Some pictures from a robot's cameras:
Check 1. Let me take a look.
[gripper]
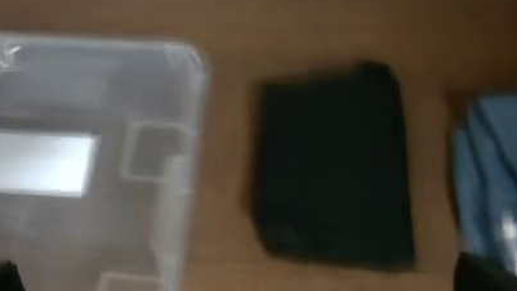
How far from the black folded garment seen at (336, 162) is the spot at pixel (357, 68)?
4.7 in.

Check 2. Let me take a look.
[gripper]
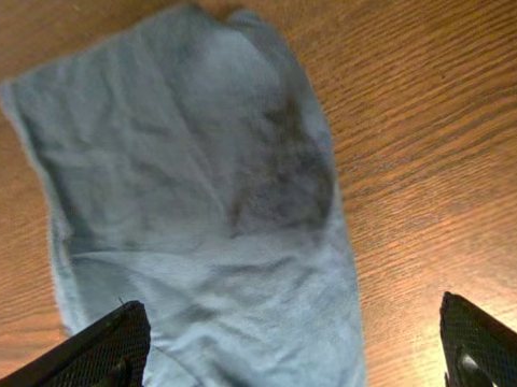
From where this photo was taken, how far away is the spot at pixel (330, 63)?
6.9 in.

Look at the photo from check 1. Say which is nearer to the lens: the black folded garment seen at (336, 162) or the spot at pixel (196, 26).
The black folded garment seen at (336, 162).

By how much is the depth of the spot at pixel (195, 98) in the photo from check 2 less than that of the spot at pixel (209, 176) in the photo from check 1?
10.7 in.

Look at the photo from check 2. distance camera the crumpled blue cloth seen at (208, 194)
7.5 in.

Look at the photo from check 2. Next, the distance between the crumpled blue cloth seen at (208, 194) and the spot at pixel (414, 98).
4.6 in.

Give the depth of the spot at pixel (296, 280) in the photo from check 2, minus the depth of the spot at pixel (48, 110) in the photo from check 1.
-11.2 in.

